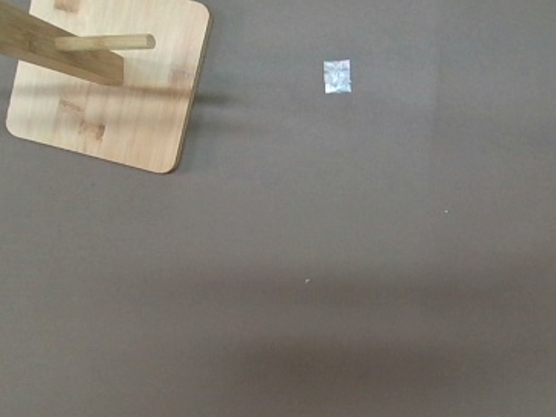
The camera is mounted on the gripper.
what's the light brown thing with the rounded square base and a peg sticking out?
a wooden peg stand
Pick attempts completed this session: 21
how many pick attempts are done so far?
21 pick attempts have been completed this session.
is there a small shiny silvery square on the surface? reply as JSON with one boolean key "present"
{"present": true}
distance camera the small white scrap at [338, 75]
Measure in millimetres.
That's 545 mm.
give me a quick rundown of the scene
A plain grey-brown surface, mostly empty, with part of a wooden stand at the top left. A small shiny silvery square lies near the top, right of centre, and there are a couple of tiny pale specks lower down.
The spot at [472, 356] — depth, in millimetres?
About 549 mm from the camera.
